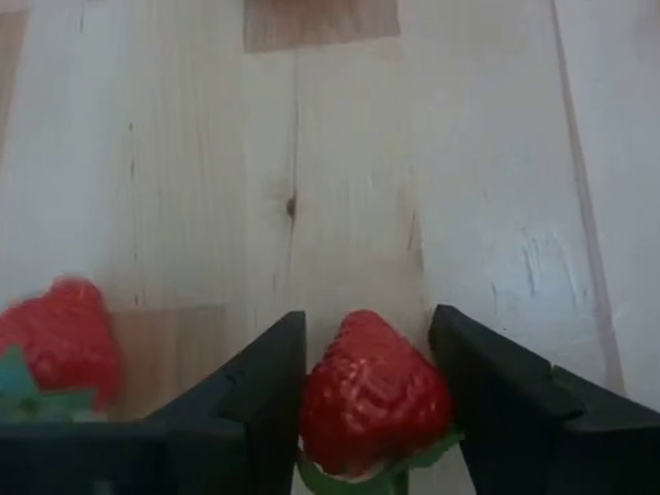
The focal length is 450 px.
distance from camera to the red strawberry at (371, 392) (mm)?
82 mm.
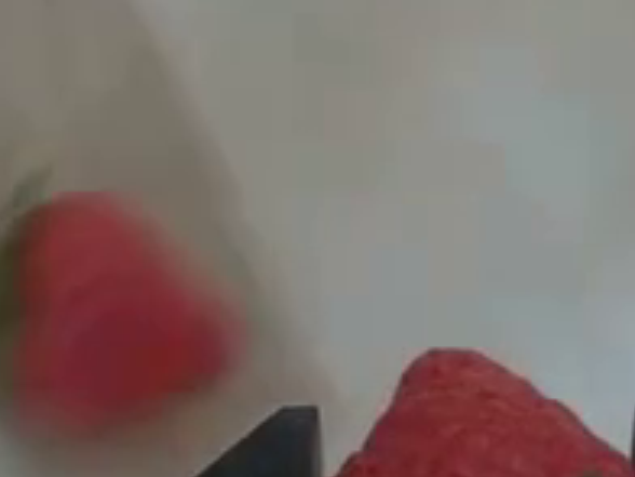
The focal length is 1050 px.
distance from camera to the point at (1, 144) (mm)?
184 mm.
